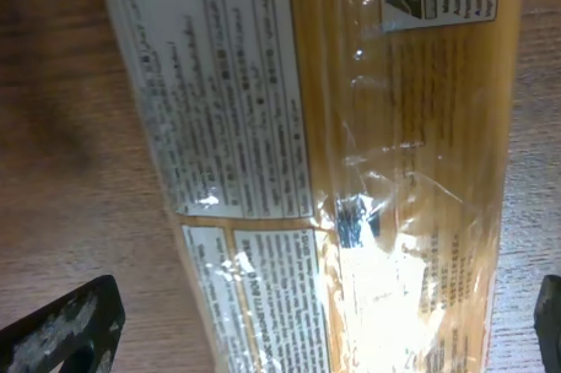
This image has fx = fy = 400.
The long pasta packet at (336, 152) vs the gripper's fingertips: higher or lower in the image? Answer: higher
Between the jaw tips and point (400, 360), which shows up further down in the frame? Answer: point (400, 360)
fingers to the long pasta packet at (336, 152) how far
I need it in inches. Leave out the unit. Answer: 1.4
